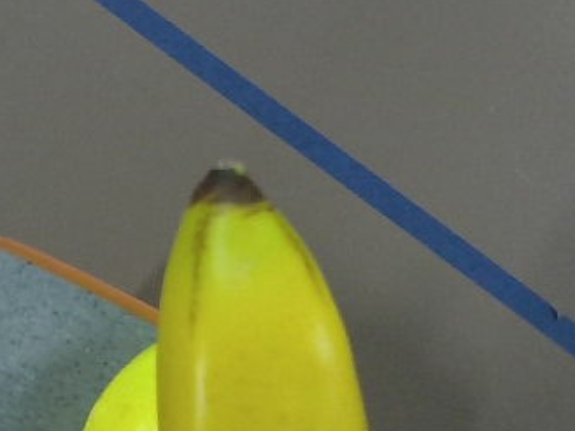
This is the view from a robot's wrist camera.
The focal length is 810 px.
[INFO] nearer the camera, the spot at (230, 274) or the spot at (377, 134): the spot at (230, 274)
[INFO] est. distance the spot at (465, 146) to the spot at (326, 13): 7.0 cm
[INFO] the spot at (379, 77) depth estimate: 29.7 cm
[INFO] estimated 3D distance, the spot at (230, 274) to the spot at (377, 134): 17.2 cm
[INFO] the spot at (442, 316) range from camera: 29.5 cm
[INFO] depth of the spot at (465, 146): 29.9 cm
